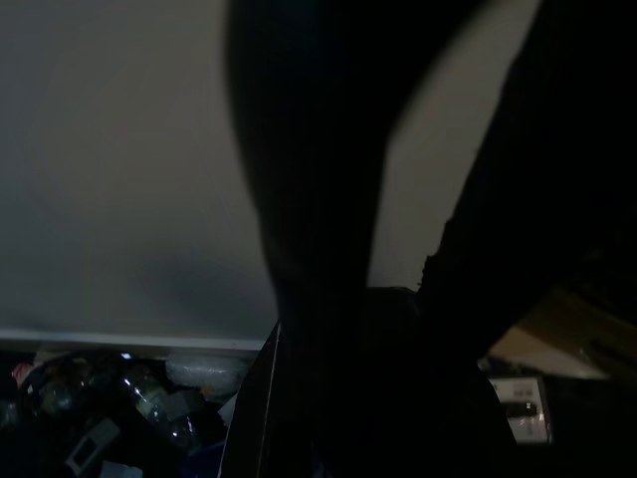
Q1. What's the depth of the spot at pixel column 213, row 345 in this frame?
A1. approx. 67.2 cm

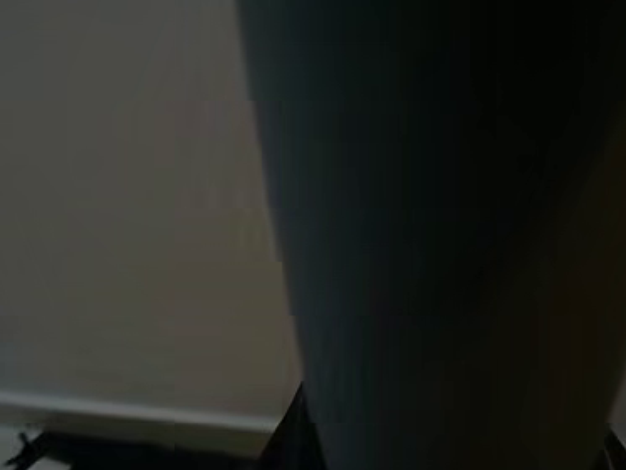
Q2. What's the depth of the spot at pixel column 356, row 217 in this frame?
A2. approx. 5.1 cm

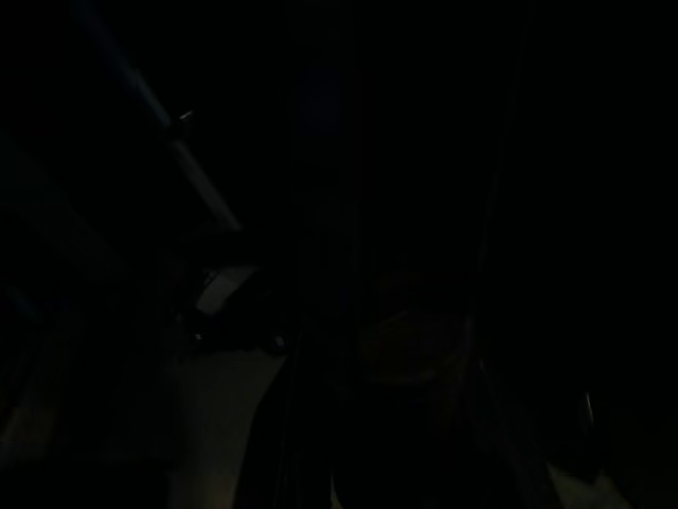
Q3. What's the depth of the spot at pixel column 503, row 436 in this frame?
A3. approx. 6.6 cm

